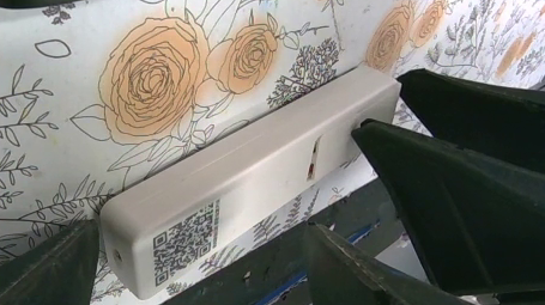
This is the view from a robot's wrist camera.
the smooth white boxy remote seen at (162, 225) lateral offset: 1.2 cm left
